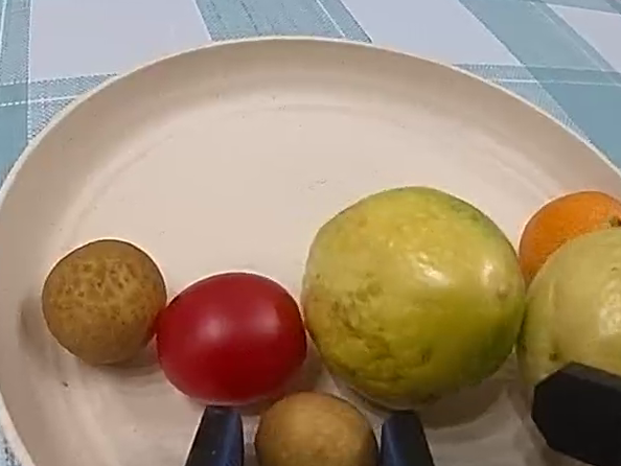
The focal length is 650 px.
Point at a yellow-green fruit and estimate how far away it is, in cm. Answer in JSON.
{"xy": [414, 296], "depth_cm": 14.7}
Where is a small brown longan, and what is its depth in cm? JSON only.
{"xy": [316, 463], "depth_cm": 13.4}
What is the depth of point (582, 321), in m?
0.155
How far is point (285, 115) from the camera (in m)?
0.249
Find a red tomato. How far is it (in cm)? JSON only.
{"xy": [231, 338], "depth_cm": 15.2}
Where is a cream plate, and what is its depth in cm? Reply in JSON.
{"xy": [227, 129], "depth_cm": 23.7}
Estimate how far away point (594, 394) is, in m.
0.127
